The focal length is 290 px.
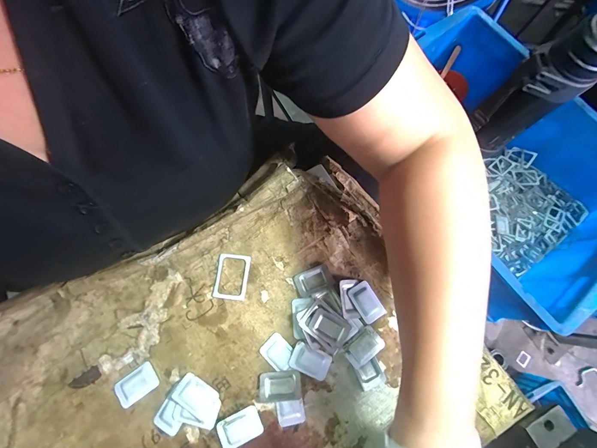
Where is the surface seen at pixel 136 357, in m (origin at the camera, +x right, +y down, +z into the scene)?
(-0.166, 0.137, 0.301)

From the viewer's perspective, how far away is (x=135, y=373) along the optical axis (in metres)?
0.30

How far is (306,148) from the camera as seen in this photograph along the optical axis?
47.2 centimetres

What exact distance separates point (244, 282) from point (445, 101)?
25.4 centimetres

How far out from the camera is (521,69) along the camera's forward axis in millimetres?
457

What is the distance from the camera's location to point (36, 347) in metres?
0.29

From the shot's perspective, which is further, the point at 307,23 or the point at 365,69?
the point at 365,69

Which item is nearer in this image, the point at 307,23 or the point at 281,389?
the point at 307,23

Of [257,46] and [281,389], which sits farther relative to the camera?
[281,389]

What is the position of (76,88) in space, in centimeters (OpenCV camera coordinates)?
(-12.6, -7.7, 16.6)

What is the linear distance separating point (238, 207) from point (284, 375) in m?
0.17

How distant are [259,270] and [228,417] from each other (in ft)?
0.47

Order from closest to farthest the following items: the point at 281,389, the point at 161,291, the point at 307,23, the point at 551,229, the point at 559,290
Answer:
1. the point at 307,23
2. the point at 281,389
3. the point at 161,291
4. the point at 559,290
5. the point at 551,229

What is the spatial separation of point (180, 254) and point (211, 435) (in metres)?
0.18

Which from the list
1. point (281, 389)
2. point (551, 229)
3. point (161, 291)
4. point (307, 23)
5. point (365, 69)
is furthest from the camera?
point (551, 229)

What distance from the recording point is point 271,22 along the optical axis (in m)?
0.16

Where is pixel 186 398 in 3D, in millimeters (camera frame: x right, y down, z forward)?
(-108, 168, 283)

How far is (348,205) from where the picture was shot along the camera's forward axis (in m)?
0.34

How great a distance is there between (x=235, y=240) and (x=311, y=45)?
22.3cm

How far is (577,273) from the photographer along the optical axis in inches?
18.75

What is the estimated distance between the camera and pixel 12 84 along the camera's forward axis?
157mm

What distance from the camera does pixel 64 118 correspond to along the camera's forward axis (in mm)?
176

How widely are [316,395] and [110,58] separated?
1.035ft
